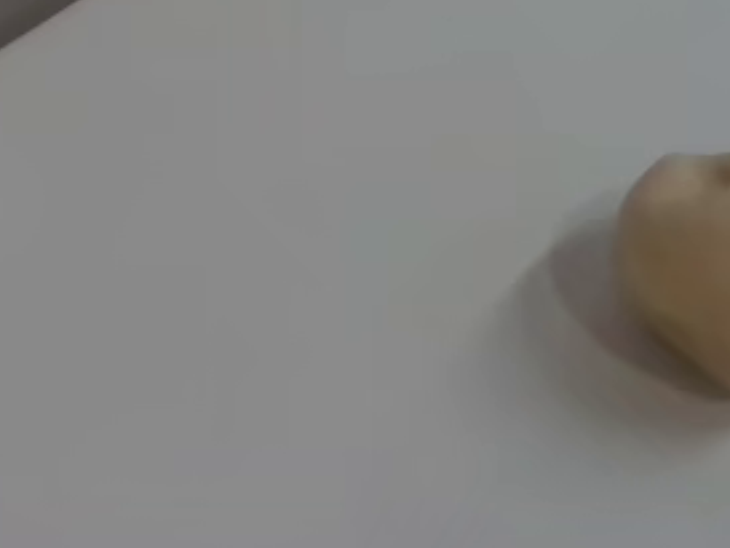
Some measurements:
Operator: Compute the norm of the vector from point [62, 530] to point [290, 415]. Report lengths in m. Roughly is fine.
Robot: 0.06
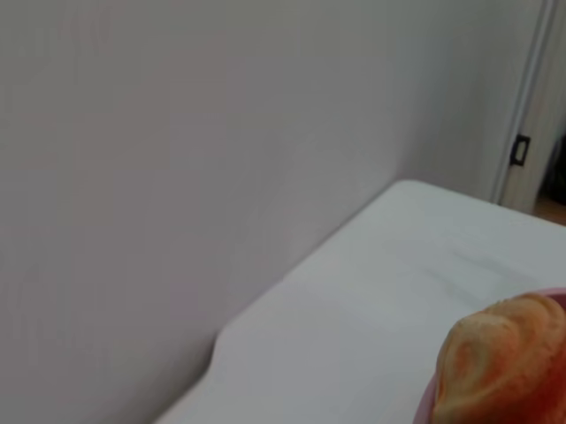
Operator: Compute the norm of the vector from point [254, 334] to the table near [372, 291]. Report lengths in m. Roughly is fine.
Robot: 0.13
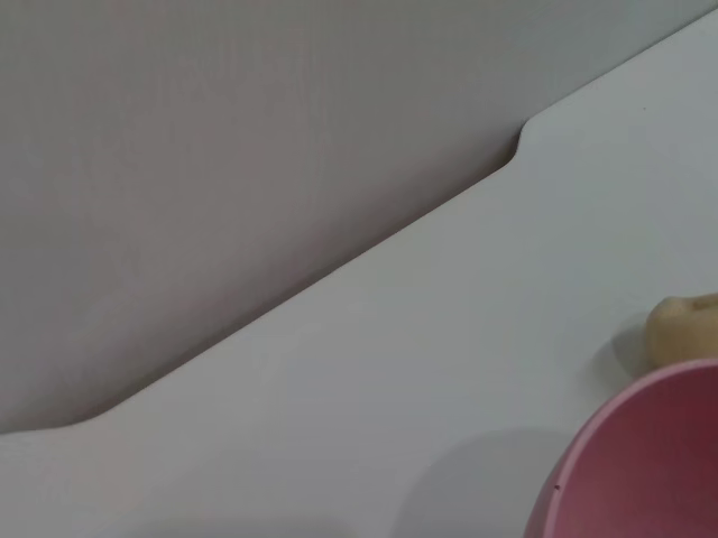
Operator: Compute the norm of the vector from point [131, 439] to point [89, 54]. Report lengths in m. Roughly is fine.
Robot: 0.18
